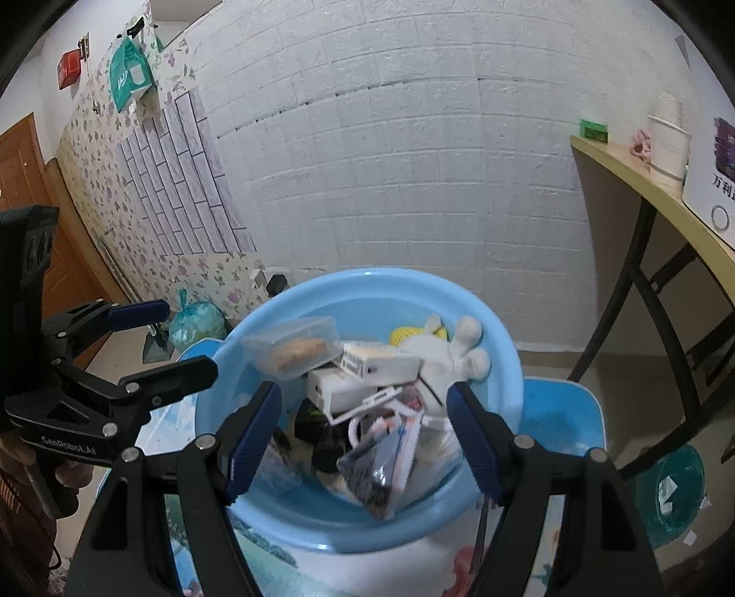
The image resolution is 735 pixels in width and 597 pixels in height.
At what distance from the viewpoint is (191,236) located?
92.6 cm

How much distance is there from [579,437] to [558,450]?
0.028 metres

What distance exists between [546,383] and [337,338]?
0.225 meters

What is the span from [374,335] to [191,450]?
248 mm

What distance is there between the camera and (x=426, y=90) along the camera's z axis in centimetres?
42.5

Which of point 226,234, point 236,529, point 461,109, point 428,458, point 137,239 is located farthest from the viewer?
point 137,239

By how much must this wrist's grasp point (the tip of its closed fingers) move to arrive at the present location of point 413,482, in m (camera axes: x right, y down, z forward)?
(0.028, 0.067, 0.014)

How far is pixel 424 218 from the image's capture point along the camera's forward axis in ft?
2.091

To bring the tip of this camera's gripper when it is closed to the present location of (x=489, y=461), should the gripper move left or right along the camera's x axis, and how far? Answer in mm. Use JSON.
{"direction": "right", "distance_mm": 36}

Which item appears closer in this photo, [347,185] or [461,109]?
[461,109]

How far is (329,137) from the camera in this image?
555 millimetres

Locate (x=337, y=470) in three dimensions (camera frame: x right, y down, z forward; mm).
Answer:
(-17, 105, 164)

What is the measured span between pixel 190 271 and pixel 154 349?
23.89 inches

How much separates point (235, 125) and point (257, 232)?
1.130ft

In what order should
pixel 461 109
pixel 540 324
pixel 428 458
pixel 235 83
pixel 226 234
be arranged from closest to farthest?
pixel 428 458 < pixel 461 109 < pixel 235 83 < pixel 540 324 < pixel 226 234

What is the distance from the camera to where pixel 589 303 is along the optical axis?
61.1 cm

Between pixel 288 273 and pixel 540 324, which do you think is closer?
pixel 540 324

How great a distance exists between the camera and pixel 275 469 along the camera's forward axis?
0.161 meters

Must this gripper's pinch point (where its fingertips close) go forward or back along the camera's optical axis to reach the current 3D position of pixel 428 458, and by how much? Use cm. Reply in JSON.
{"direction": "forward", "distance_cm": 3.4}

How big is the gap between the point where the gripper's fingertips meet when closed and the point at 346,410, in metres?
0.083

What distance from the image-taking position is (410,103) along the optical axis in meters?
0.456

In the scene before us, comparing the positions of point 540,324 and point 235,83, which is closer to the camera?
point 235,83

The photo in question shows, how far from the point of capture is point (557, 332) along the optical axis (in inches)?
28.42

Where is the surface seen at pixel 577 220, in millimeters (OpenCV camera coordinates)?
(494, -207, 491)

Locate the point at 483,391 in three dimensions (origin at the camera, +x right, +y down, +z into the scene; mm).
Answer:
(90, 62, 193)

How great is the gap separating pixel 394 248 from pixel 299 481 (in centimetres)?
63.0

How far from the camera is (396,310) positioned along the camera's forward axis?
0.944ft
